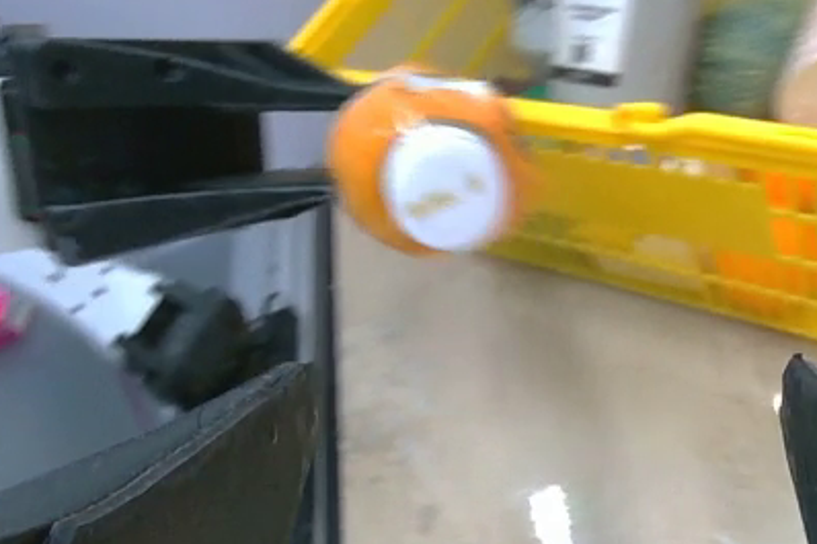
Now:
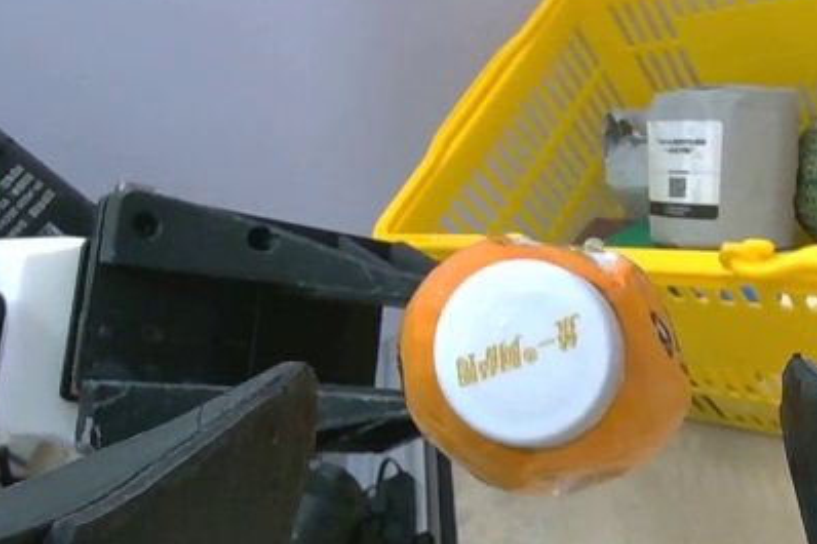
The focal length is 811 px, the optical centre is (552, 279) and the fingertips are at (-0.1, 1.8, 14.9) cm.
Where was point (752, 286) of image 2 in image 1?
[638, 147]
